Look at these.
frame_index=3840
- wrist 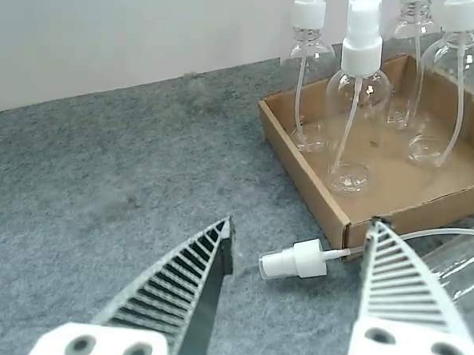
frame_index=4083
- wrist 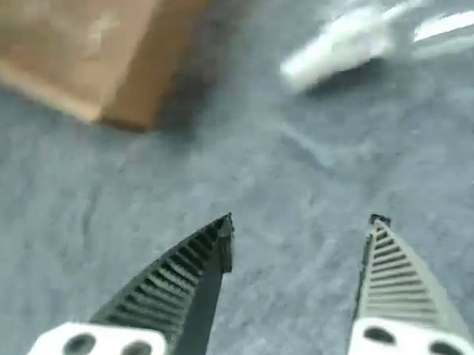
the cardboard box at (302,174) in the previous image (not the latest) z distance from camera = 26 cm
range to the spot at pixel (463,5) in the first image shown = 21 cm
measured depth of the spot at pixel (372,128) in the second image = 16 cm
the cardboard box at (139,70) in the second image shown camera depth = 16 cm
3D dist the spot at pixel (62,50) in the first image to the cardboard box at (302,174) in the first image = 33 cm
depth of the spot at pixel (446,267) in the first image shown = 23 cm
